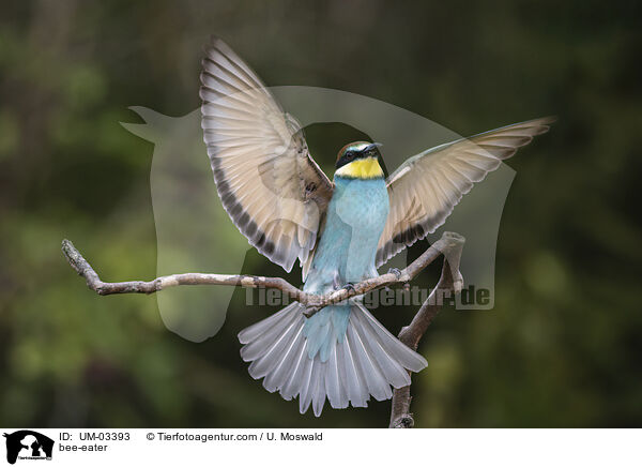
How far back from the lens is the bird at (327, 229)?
The camera is 99 cm from the bird at (327, 229).
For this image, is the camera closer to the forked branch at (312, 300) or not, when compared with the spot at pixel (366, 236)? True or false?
True.
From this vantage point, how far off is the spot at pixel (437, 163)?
I'd estimate 98 cm.
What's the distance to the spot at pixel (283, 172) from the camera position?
Somewhere near 95 cm.
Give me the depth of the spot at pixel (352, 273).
Its depth is about 100 cm.
